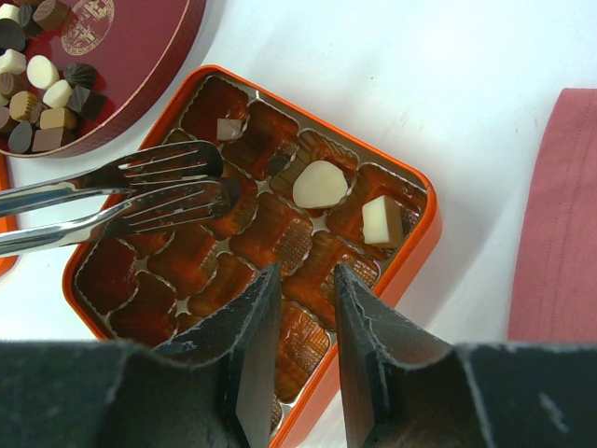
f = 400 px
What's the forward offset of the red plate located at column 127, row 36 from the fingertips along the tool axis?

293 mm

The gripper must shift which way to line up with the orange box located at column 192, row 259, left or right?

left

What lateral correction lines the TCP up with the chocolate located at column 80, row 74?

211 mm left

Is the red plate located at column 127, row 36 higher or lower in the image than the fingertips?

higher

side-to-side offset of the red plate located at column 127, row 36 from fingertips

170 mm left

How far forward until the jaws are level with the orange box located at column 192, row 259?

75 mm

